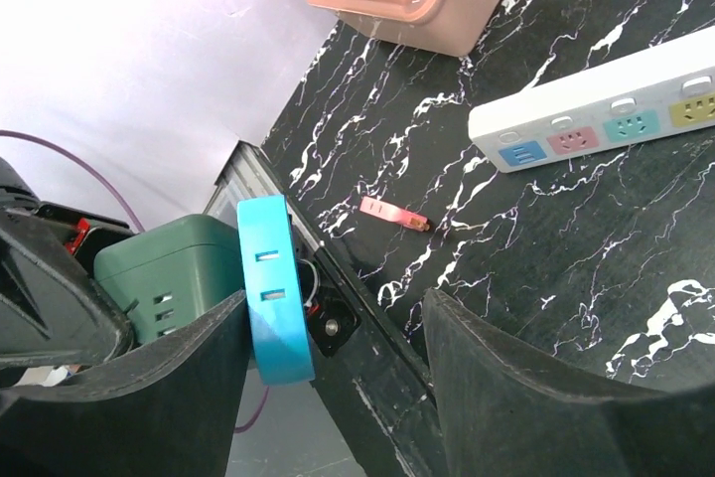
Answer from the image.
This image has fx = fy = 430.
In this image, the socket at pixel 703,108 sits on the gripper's right.
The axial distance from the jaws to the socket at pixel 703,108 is 18 centimeters.
